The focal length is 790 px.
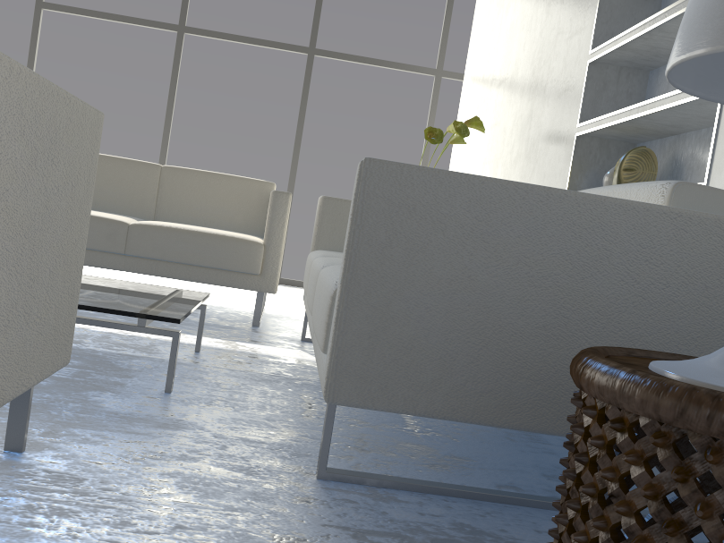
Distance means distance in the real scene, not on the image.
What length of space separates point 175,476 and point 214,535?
0.81 feet

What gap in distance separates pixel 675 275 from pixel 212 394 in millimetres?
1130

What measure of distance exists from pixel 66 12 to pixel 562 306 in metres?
5.28

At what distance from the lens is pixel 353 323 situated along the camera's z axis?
1391mm

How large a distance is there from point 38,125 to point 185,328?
6.81ft

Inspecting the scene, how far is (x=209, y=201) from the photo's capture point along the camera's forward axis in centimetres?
391

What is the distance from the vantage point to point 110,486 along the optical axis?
4.09 ft

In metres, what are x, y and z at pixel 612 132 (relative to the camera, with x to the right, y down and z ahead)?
(0.82, -0.45, 2.63)

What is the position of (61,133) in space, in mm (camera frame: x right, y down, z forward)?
(-422, -194, 1102)

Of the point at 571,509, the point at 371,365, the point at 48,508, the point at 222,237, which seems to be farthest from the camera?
the point at 222,237

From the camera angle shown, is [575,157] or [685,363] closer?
[685,363]

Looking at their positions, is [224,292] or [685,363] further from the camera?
[224,292]

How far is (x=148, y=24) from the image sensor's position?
5718 millimetres

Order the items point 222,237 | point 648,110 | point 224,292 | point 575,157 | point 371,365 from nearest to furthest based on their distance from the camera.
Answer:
1. point 371,365
2. point 648,110
3. point 575,157
4. point 222,237
5. point 224,292

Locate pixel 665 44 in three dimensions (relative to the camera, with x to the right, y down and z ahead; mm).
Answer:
(914, -686, 2426)

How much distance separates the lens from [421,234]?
139 centimetres

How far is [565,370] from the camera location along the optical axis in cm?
143

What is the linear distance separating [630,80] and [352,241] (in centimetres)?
178

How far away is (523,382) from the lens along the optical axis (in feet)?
4.68

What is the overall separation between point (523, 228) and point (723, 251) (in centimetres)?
37

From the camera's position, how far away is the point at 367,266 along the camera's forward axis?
4.55 feet

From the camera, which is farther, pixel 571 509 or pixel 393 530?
pixel 393 530

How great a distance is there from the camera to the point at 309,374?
2486 millimetres
